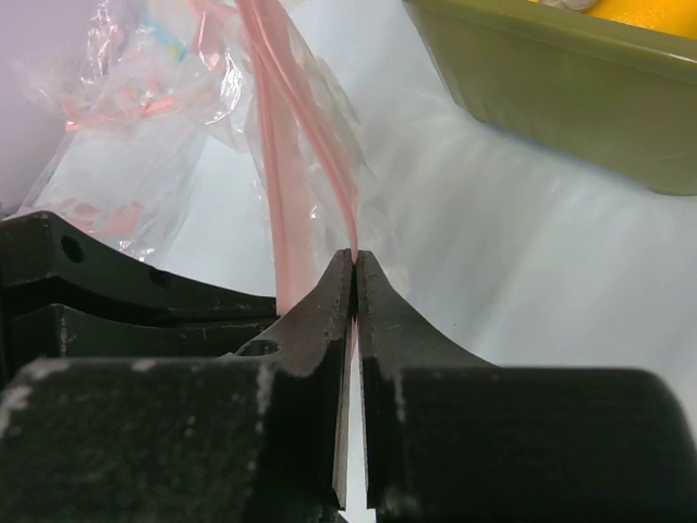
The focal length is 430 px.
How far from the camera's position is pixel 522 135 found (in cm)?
32.7

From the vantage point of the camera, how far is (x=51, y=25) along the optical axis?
544mm

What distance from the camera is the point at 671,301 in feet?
0.871

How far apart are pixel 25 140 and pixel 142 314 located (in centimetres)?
61.4

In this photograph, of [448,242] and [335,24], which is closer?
[448,242]

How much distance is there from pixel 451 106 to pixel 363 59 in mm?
121

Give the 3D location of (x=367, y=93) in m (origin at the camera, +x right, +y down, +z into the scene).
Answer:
(0.003, -0.141, 0.416)

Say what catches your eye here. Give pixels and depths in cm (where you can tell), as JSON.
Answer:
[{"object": "zipper", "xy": [271, 153]}, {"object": "olive tub", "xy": [545, 99], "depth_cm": 24.0}]

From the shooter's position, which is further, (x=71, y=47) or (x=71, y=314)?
(x=71, y=47)

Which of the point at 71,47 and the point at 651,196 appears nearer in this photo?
the point at 651,196

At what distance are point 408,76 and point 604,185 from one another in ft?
0.654

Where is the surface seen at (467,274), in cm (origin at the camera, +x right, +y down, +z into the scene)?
(7.8, 2.6, 31.9)

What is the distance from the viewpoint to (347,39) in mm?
452

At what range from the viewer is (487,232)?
1.053ft

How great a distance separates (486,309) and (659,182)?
5.23 inches

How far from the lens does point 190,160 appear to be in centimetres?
45.2

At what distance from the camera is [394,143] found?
38.4cm

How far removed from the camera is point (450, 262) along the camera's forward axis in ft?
1.071
